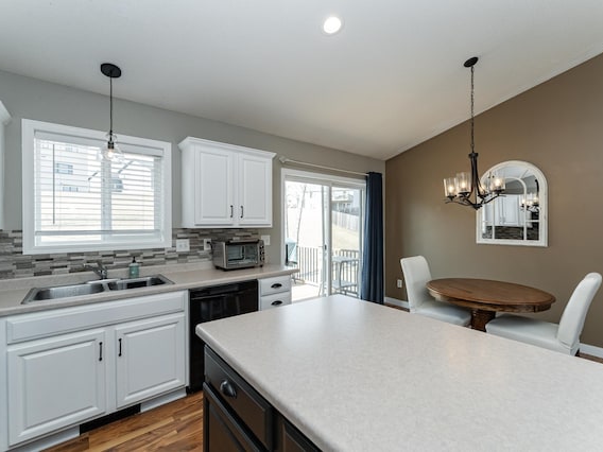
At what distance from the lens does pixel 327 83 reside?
9.09ft

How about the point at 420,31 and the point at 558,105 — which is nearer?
the point at 420,31

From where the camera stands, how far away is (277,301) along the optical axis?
9.23 feet

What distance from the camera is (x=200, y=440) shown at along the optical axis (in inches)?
74.6

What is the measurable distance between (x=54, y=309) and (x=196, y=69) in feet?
6.31

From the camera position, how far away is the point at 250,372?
0.91 meters

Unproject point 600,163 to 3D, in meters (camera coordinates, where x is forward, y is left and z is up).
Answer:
(2.91, -3.06, 0.64)

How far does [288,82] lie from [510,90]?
270 cm

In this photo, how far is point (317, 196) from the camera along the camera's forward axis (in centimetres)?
415

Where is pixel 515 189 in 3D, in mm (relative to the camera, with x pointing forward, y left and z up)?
(3455, -2576, 440)

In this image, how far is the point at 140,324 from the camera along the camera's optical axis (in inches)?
82.7

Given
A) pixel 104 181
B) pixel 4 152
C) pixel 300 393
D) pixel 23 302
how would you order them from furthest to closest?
pixel 104 181 > pixel 4 152 > pixel 23 302 > pixel 300 393

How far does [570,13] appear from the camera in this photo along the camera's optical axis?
7.69ft

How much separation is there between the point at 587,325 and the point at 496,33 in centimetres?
303

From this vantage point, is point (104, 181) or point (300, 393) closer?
point (300, 393)

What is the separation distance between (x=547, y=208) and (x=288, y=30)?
3293mm

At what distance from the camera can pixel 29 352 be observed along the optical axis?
1.75m

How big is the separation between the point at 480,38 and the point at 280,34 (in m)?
1.74

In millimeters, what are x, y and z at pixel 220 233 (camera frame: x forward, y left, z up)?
(3143, 846, -84)

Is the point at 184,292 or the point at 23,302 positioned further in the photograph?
the point at 184,292

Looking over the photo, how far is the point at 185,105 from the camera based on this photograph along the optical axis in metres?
2.79

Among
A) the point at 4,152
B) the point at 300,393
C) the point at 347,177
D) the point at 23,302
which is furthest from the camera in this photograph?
the point at 347,177

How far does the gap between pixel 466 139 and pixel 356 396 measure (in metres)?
4.09
